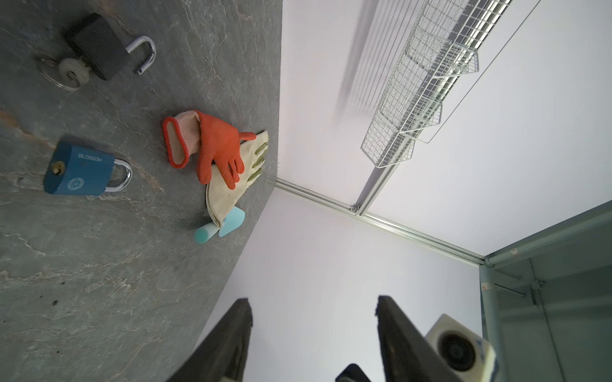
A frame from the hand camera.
Q: From where this photo was taken, how far away is the red glove at x=220, y=149? (in millimeters) Answer in JSON.
A: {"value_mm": 332}
Q: What's the approach distance from the fingertips to the cream glove at x=222, y=198? (in millimeters) Answer in JSON.
A: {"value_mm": 326}
Q: How much further along its pointing direction must the tool tip go to reach the level of the blue padlock? (in millimeters) Answer in JSON.
A: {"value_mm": 98}
Q: how far left-right is the red glove at x=220, y=149 relative to the hand
(in millimeters) Answer in JSON. Count right as positive.
A: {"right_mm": -135}
Q: Horizontal alignment with the blue padlock requires moving which way, left or right? Answer in JSON.
A: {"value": "left"}
